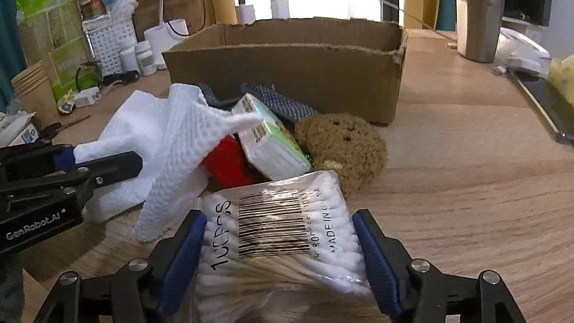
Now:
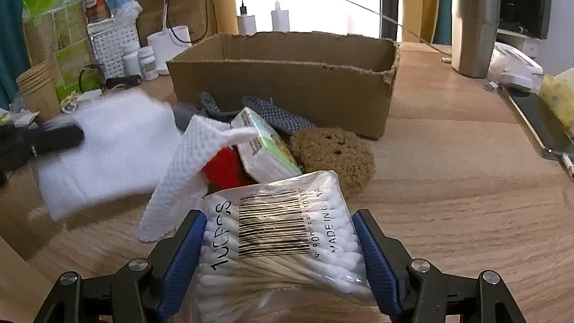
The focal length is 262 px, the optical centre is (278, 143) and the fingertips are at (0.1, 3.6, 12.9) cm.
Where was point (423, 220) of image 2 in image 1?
[441, 210]
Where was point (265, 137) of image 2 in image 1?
[269, 123]
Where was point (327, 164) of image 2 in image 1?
[337, 151]
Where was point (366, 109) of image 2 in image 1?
[375, 92]
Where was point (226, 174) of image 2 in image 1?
[227, 166]
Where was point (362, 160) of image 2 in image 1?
[374, 147]
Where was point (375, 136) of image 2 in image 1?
[386, 122]
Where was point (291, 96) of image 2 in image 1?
[294, 82]
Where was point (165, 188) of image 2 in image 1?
[164, 183]
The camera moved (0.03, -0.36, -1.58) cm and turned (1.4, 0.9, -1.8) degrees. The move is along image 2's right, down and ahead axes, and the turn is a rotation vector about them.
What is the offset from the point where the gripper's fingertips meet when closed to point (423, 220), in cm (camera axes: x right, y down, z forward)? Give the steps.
Match in image 1: (441, 210)
Lens distortion: too large to triangulate
Depth ≈ 15.6 cm
Right of the camera ≈ 10.0 cm
Down from the camera ≈ 5.3 cm
From the fingertips = (right, down, depth) - fingertips = (10.0, 5.3, 15.6) - (0.1, 3.6, 12.9) = (9.9, 1.7, 2.7) cm
Would closing now pinch that exact spot? no
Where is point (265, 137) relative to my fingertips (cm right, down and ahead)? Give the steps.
Match in image 1: (269, 123)
Lens distortion: small
Corrected for the turn = (269, 123) rotated by (-1.4, -0.9, 1.8) degrees = (265, 129)
Shift in y = 129 - 137 = -8 px, too small to triangulate
Depth ≈ 17.1 cm
Right of the camera = (x - centre x) * depth / focal length = (265 - 278) * 17.1 / 262 = -0.8 cm
Down from the camera = (y - centre y) * depth / focal length = (137 - 143) * 17.1 / 262 = -0.4 cm
From the fingertips = (right, down, depth) - fingertips = (-0.8, -0.4, 17.1) - (0.1, 3.6, 12.9) = (-0.9, -4.0, 4.2) cm
Would closing now pinch that exact spot? no
